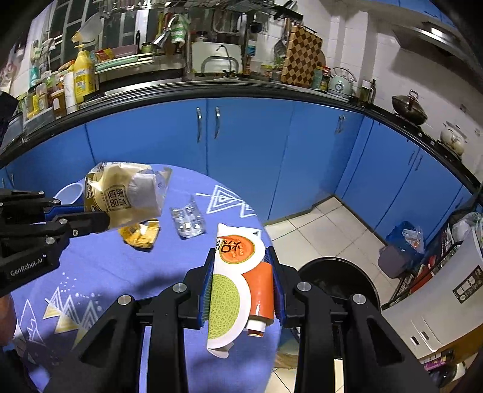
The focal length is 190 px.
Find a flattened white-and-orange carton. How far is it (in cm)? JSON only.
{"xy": [238, 272], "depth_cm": 9.3}
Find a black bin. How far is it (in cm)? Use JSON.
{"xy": [338, 281], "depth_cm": 37.1}
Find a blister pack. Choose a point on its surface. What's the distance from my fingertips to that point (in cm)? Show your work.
Where the fingertips would meet: at (243, 256), depth ≈ 12.9 cm
Blister pack: at (188, 222), depth ≈ 30.1 cm
Ahead = object depth − fingertip depth = 30.1 − 12.9 = 17.2 cm
Right of the fingertips ≈ -9.0 cm
Down from the fingertips ≈ -0.8 cm
Distance = √(ahead² + right² + down²) = √(17.2² + (-9.0)² + (-0.8)²) = 19.4 cm
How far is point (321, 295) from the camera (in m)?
0.069
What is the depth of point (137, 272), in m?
0.222
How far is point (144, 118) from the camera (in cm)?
42.2
